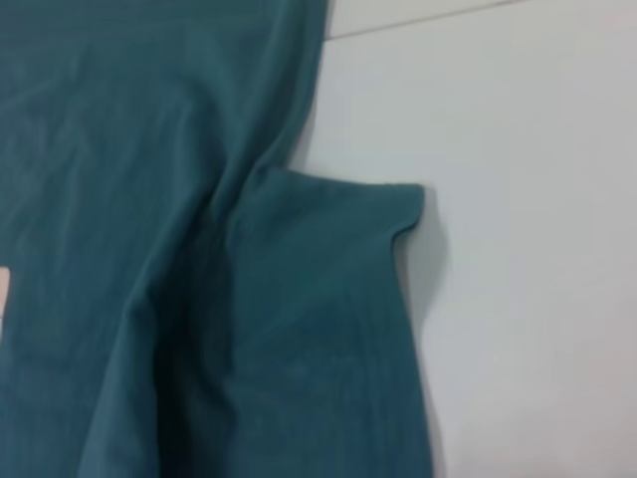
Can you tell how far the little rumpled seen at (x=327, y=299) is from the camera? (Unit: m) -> 0.261 metres or so.
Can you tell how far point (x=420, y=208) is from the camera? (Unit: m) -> 0.269 metres or so.
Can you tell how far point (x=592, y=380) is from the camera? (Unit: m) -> 0.218 metres or so.
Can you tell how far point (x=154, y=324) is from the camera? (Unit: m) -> 0.274 metres or so.
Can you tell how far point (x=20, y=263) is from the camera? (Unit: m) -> 0.323 metres or so.
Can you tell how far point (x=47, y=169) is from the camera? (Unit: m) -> 0.352 metres or so.
